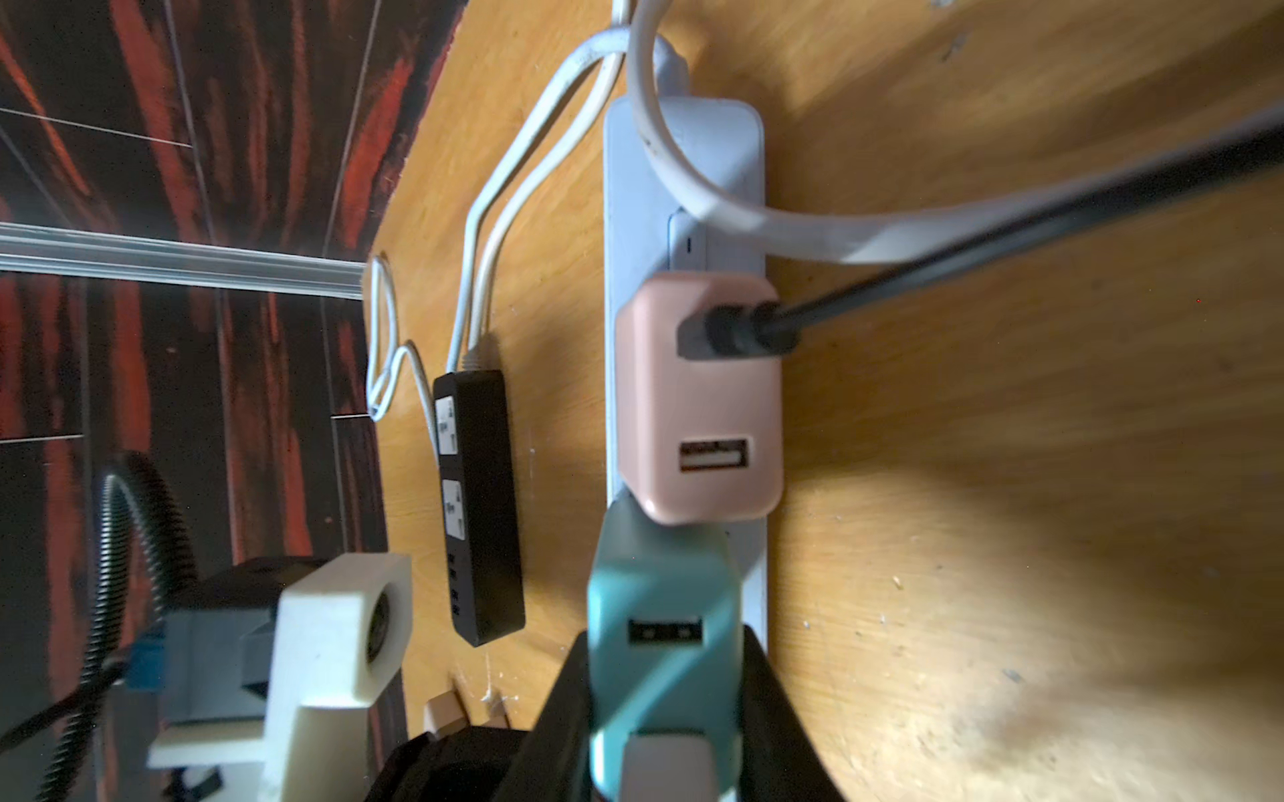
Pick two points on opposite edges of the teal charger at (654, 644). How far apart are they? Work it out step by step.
Physical span ≈ 2.5 cm
Edge pixels: (588, 645), (742, 643)
Span in the image = sqrt((742 - 588)^2 + (645 - 643)^2) = 154 px
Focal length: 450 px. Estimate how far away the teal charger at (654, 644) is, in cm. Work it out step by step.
Distance = focal length * physical span / span in the image = 450 * 2.5 / 154 = 7.3 cm
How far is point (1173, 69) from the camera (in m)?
0.08
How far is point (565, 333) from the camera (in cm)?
22.8
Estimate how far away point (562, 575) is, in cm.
24.6
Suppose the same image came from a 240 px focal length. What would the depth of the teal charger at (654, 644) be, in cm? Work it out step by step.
Distance = focal length * physical span / span in the image = 240 * 2.5 / 154 = 3.9 cm
